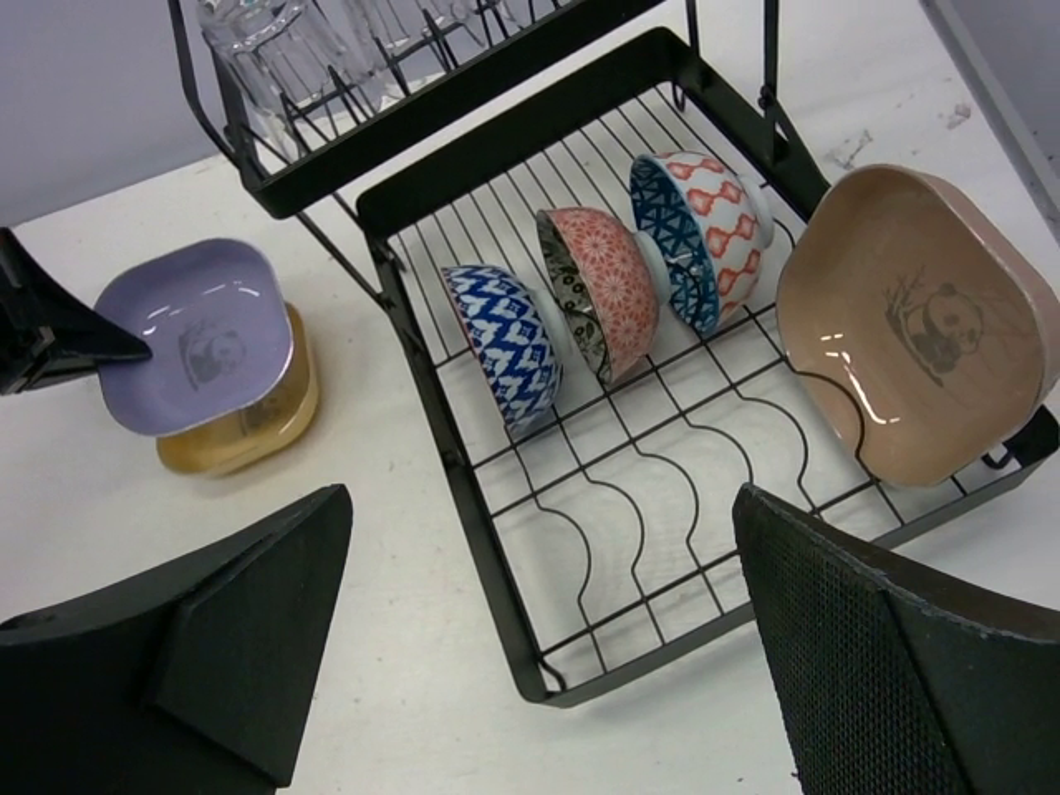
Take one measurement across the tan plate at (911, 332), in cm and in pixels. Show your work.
Actual size ≈ 14.2 cm
Opposite edges: (810, 222), (1012, 435)
Size in pixels = √((1012 − 810)² + (435 − 222)²) = 294 px
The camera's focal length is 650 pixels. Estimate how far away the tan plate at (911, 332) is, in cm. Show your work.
Depth = focal length × actual size ÷ size in pixels = 650 × 14.2 ÷ 294 = 31.4 cm
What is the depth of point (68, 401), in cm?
62.2
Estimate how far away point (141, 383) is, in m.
0.491
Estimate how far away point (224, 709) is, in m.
0.093
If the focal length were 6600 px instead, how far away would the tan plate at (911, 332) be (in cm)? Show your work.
Depth = focal length × actual size ÷ size in pixels = 6600 × 14.2 ÷ 294 = 318.8 cm
